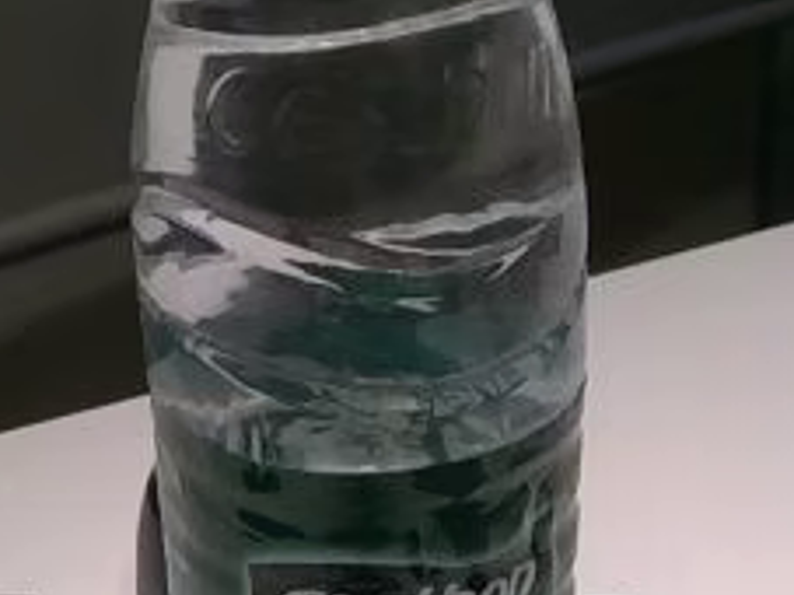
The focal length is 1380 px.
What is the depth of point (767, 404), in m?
0.40
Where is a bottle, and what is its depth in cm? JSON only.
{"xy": [355, 148], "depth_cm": 16.0}
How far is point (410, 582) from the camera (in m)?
0.17
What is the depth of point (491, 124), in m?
0.16
